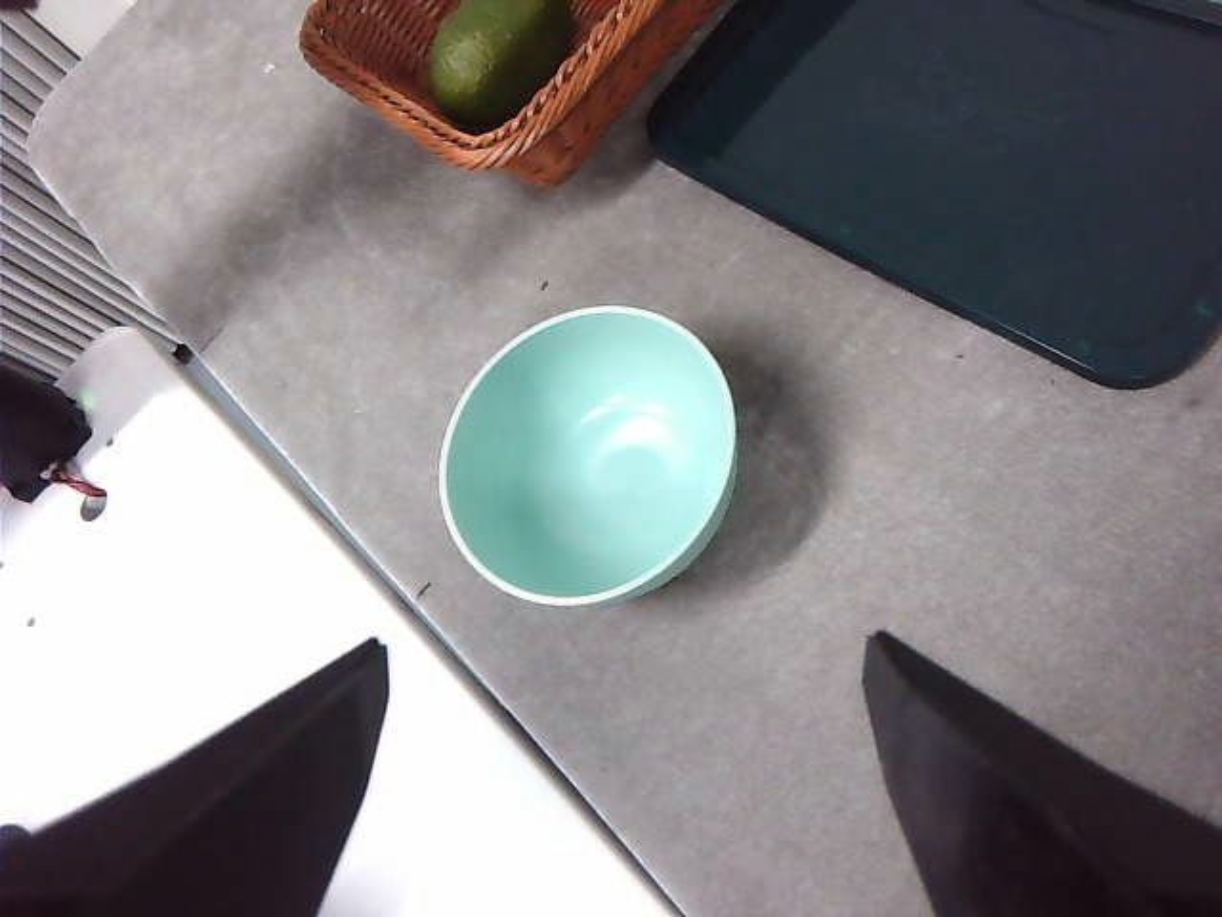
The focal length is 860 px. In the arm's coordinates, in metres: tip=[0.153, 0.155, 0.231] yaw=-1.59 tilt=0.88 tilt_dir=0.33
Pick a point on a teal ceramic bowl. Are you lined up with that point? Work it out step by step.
Teal ceramic bowl: at (587, 453)
Going straight down, the gripper lands at: (856, 784)
Error right in the picture ≈ -0.100 m
Error up in the picture ≈ 0.138 m
Picture right, in the arm's axes = (cos(yaw), sin(yaw)) = (cos(-1.59), sin(-1.59)) = (-0.019, -1.000)
Picture up, in the arm's axes = (-sin(yaw), cos(yaw)) = (1.000, -0.019)
Move = error right × picture right + error up × picture up = -0.100 × (-0.019, -1.000) + 0.138 × (1.000, -0.019) = (0.140, 0.097) m
Target = tip + move = (0.153, 0.155) + (0.140, 0.097) = (0.293, 0.252) m
Length of the move = √(0.140² + 0.097²) = 0.170 m
Lined up (within 0.02 m)? 0.170 ≥ 0.02, so no
